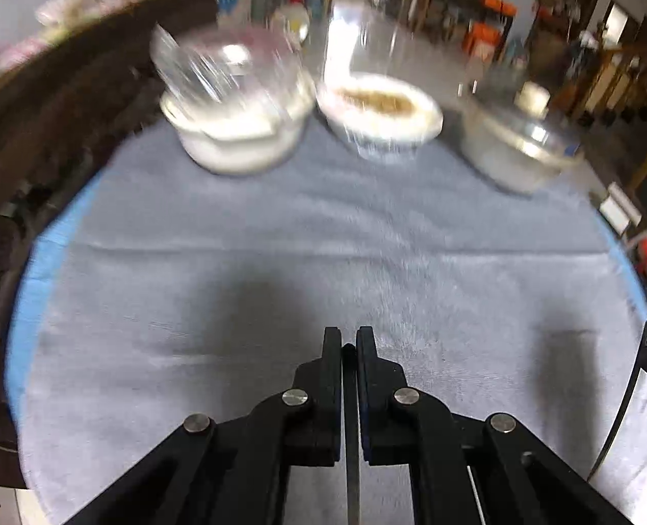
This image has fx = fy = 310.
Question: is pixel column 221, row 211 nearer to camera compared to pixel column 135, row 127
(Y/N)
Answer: Y

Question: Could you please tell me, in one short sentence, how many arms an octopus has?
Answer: An octopus has eight arms.

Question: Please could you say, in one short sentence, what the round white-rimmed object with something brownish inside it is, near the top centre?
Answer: It is a bowl.

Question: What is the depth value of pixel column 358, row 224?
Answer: 33.2 cm

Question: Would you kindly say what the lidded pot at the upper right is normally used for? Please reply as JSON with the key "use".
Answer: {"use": "cooking or holding food"}

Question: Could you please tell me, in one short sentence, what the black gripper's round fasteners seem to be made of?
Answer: They seem to be made of shiny metal.

